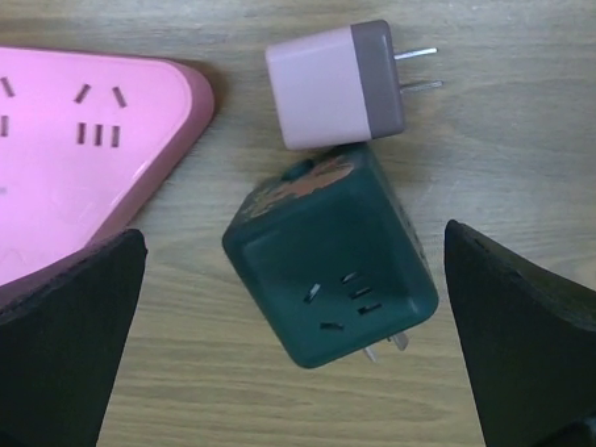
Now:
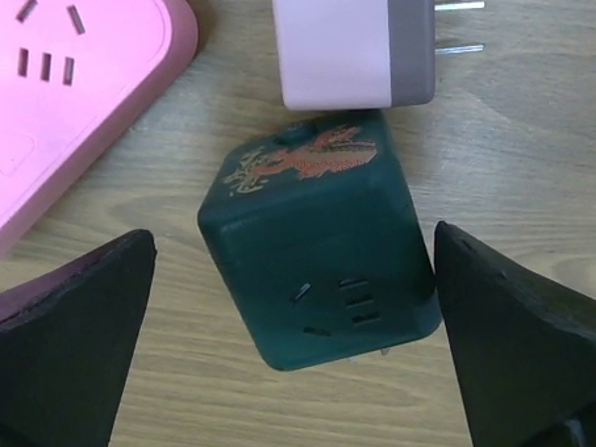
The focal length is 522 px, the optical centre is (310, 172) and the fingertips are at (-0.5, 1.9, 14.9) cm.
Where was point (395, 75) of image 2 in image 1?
[370, 113]
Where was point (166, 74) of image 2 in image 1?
[190, 132]
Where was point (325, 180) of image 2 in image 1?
[315, 195]
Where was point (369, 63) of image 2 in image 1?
[348, 106]
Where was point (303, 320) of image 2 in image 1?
[318, 317]
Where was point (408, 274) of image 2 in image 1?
[398, 263]
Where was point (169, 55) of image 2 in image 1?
[191, 117]
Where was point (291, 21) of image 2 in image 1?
[283, 81]
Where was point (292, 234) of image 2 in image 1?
[296, 242]
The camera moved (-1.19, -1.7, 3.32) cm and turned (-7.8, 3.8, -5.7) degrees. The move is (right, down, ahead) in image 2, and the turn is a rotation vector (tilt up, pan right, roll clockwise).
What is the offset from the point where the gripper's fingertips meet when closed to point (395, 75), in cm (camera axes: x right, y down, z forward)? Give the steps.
In image 1: (370, 113)
Lens distortion: small
With the camera's turn undone = (370, 113) rotated by (7.8, -3.8, 5.7) degrees = (345, 45)
Shift in x = 345 − 395 = -50 px
Pixels from centre = 345 − 310 = 35 px
Depth = (focal length × move right − pixels from centre × move ahead) ÷ shift = (522 × (-1.19) − 35 × 3.32) ÷ (-50) = (-621.18 − 116.2) ÷ (-50) = -737.38 ÷ (-50) = 14.7 cm
Right of the camera = (x − centre x) × depth ÷ focal length = (395 − 310) × 14.7 ÷ 522 = 2.4 cm
Down from the camera = (y − centre y) × depth ÷ focal length = (75 − 172) × 14.7 ÷ 522 = -2.7 cm
From the fingertips = (right, down, depth) − fingertips = (2.4, -2.7, 14.7) − (-0.5, 1.9, 14.9) = (2.9, -4.6, -0.2) cm
Between the fingers? no
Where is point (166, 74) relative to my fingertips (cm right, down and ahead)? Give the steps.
In image 1: (190, 132)
Lens distortion: small
With the camera's turn undone = (190, 132) rotated by (7.8, -3.8, 5.7) degrees = (158, 44)
Shift in y = 44 − 74 = -30 px
Pixels from centre = 44 − 172 = -128 px
Depth = (focal length × move down − pixels from centre × move ahead) ÷ shift = (522 × (-1.7) − (-128) × 3.32) ÷ (-30) = (-887.4 − (-424.96)) ÷ (-30) = -462.44 ÷ (-30) = 15.4 cm
Right of the camera = (x − centre x) × depth ÷ focal length = (166 − 310) × 15.4 ÷ 522 = -4.2 cm
Down from the camera = (y − centre y) × depth ÷ focal length = (74 − 172) × 15.4 ÷ 522 = -2.9 cm
From the fingertips = (right, down, depth) − fingertips = (-4.2, -2.9, 15.4) − (-0.5, 1.9, 14.9) = (-3.7, -4.8, 0.5) cm
Between the fingers? no
